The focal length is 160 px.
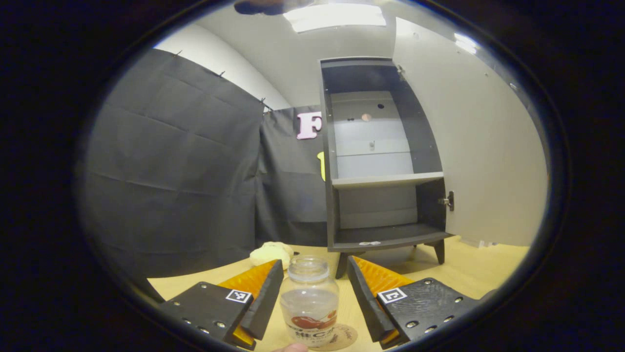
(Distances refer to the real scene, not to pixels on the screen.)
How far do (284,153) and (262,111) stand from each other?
1.953ft

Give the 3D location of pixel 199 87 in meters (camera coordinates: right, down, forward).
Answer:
(-0.742, -0.678, 0.650)

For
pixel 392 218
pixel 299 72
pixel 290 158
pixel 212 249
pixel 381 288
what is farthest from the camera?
pixel 299 72

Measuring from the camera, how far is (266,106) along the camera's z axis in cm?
131.4

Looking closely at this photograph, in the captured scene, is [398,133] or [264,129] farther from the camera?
[264,129]

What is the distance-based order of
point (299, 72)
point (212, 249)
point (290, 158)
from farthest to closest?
point (299, 72), point (290, 158), point (212, 249)

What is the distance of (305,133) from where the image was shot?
1.106 meters

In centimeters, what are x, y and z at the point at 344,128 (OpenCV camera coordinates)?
(11.4, -19.9, 52.4)

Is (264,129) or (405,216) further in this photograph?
(264,129)

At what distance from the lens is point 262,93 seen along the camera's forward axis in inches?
77.68

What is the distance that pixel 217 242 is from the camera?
751 mm

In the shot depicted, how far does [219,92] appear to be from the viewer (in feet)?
2.640

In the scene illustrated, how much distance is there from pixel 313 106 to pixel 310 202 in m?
0.890

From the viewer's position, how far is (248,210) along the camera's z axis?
0.920 metres

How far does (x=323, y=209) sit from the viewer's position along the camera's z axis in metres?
0.909

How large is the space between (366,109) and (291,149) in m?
0.639

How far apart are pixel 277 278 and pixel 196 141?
936 millimetres

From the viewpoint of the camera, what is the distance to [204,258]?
0.644 m

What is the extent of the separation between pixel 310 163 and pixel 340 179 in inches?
29.09

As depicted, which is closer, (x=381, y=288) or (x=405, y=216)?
(x=381, y=288)

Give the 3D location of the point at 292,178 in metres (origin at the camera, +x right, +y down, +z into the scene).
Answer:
(-0.127, 0.004, 0.987)

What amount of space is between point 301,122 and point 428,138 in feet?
3.268

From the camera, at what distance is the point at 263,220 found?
972 millimetres
